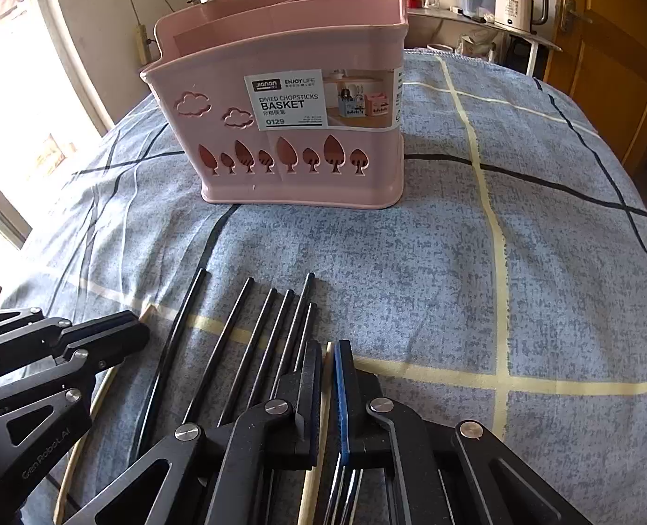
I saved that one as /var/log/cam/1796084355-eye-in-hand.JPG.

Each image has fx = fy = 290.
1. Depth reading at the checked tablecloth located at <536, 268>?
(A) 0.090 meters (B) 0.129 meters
B
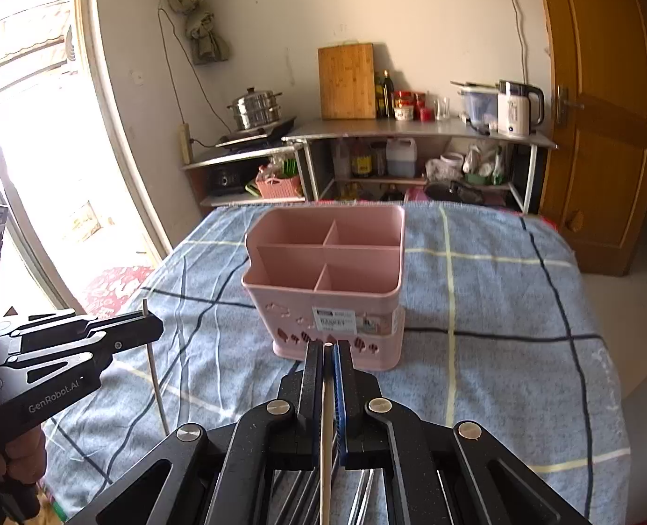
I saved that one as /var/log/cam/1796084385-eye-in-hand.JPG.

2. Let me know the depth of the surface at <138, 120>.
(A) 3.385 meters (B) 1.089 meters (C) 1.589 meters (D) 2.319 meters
B
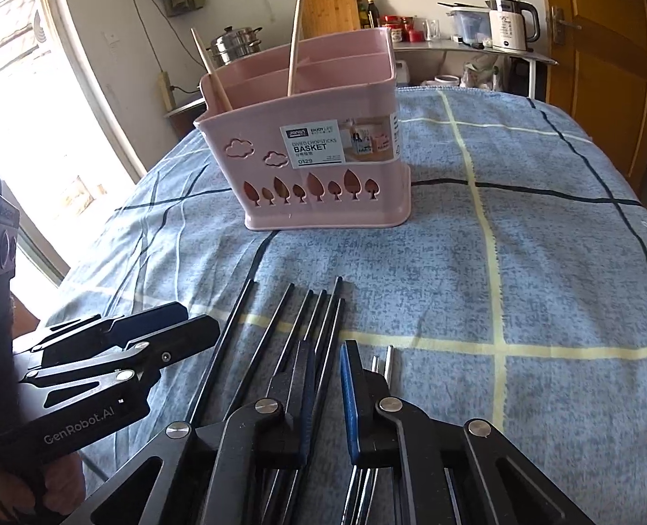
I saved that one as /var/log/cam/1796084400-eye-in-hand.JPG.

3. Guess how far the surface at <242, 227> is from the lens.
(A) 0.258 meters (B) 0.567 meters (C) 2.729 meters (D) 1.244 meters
A
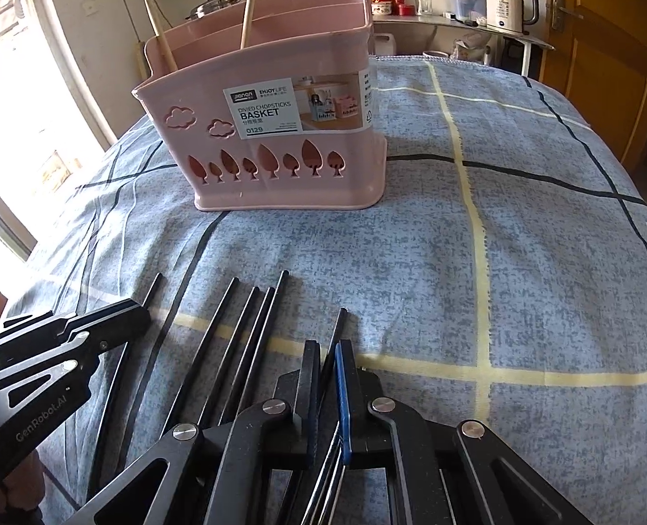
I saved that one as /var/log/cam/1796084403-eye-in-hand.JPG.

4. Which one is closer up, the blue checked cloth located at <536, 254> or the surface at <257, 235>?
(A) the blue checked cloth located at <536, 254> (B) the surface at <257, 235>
A
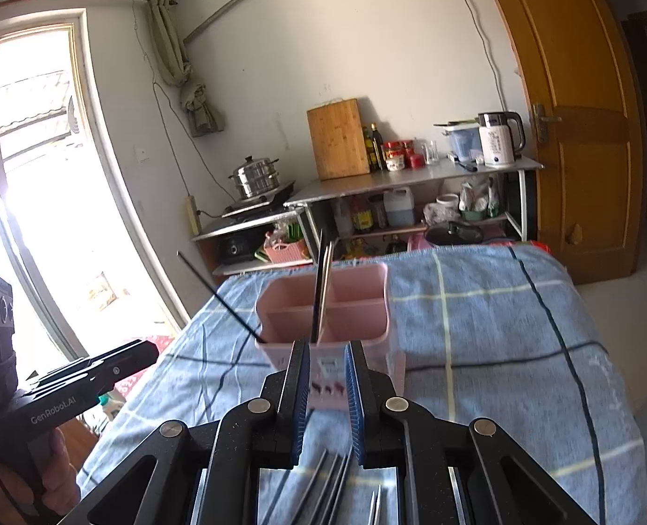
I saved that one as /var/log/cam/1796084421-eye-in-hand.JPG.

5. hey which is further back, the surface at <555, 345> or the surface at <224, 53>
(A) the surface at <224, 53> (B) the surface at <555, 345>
A
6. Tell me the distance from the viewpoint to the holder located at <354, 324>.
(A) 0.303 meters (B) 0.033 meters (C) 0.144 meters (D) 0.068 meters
A
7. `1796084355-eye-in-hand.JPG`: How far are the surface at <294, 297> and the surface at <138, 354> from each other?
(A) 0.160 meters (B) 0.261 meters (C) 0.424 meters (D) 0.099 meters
D
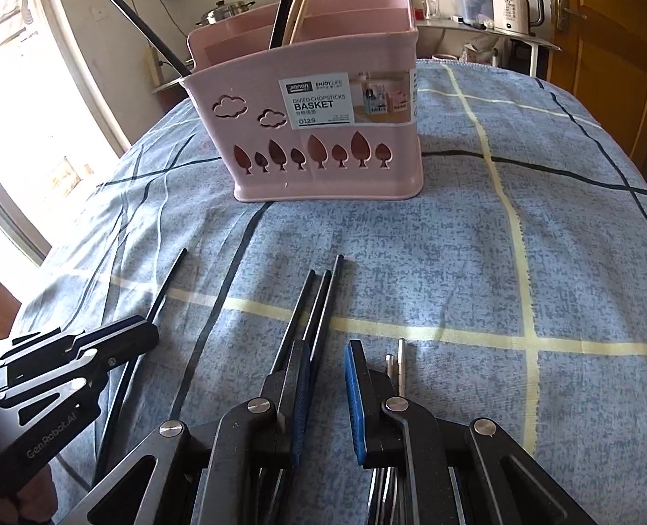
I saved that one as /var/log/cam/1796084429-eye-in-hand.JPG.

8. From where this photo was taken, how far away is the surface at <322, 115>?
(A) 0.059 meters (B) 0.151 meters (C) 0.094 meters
B
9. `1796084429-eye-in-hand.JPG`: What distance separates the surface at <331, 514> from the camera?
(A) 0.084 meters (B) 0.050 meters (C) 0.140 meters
A
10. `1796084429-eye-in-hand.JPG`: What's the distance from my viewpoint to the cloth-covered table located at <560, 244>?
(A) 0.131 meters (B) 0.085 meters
A
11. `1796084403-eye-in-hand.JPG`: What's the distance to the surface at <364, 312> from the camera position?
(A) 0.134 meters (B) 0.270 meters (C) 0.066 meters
A
